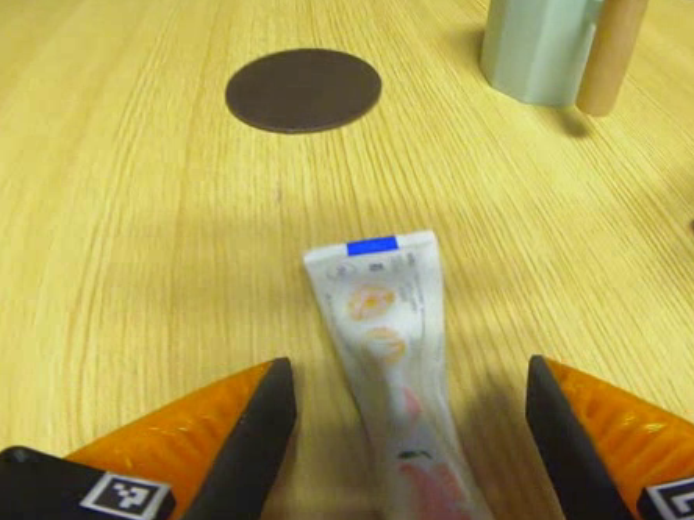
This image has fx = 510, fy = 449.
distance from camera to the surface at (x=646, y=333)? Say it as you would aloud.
one hundred sixty-eight millimetres
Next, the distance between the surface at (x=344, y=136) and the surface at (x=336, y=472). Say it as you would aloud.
one hundred seventy-three millimetres
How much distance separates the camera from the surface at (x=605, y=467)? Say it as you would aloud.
eighty-nine millimetres
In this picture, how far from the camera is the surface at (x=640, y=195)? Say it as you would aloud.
two hundred ten millimetres
